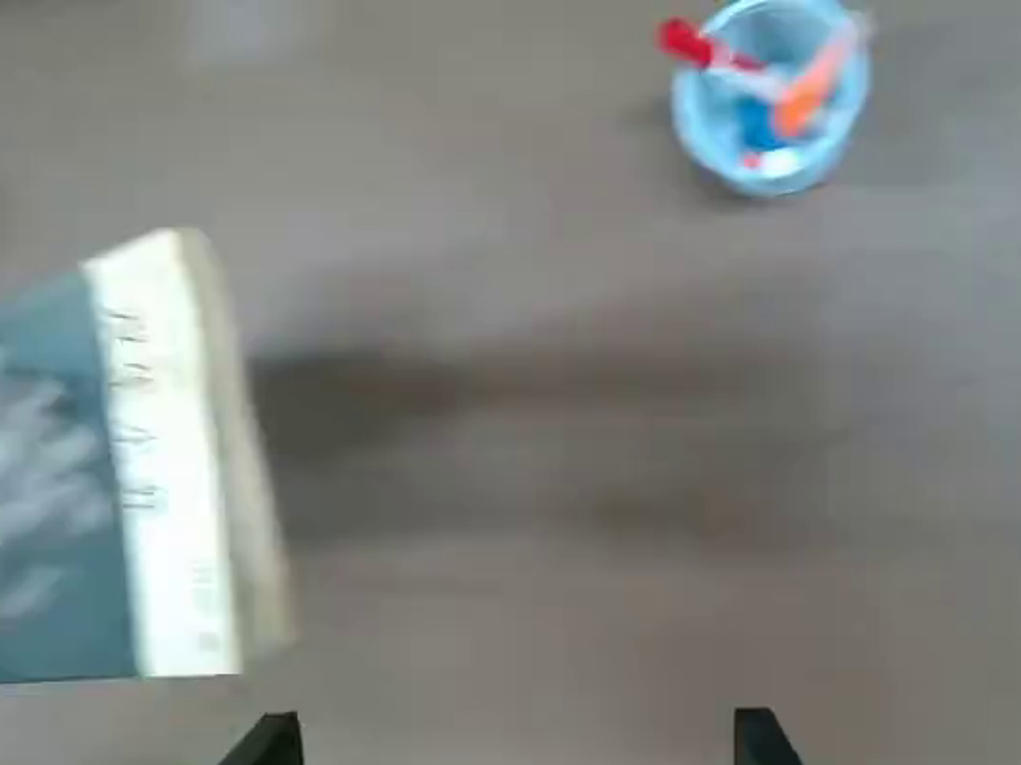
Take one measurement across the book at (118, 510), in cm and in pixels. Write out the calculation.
Real size ≈ 17.3 cm
Opposite edges: (109, 252), (124, 674)
Size in pixels = √((124 − 109)² + (674 − 252)²) = 422 px
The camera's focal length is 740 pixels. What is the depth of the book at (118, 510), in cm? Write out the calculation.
Depth = focal length × real size ÷ size in pixels = 740 × 17.3 ÷ 422 = 30.3 cm
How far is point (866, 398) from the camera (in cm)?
47.6
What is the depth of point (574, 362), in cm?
54.6
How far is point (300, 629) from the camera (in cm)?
70.6
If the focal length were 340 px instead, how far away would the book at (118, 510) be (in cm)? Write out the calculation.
Depth = focal length × real size ÷ size in pixels = 340 × 17.3 ÷ 422 = 13.9 cm
